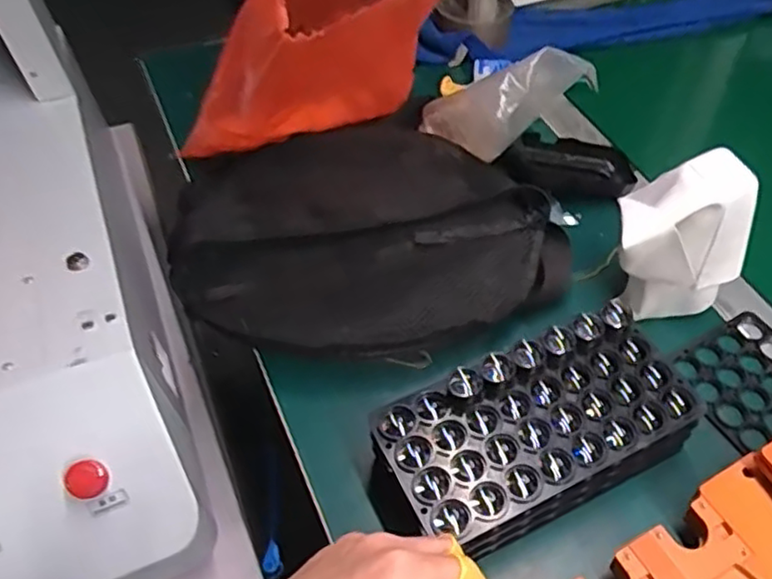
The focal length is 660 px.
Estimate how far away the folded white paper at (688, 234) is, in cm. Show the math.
Opposite edges: (692, 158), (692, 316)
True size: about 11.8 cm
Apparent size = 316 - 158 = 158 px
Depth = focal length * true size / apparent size = 660 * 11.8 / 158 = 49.3 cm
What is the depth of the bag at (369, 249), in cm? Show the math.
Opposite edges: (171, 282), (551, 204)
True size: about 31.4 cm
Apparent size = sqrt((551 - 171)^2 + (282 - 204)^2) = 388 px
Depth = focal length * true size / apparent size = 660 * 31.4 / 388 = 53.4 cm
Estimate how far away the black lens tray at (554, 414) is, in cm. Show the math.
Opposite edges: (378, 518), (669, 365)
True size: about 21.3 cm
Apparent size = sqrt((669 - 378)^2 + (518 - 365)^2) = 329 px
Depth = focal length * true size / apparent size = 660 * 21.3 / 329 = 42.7 cm
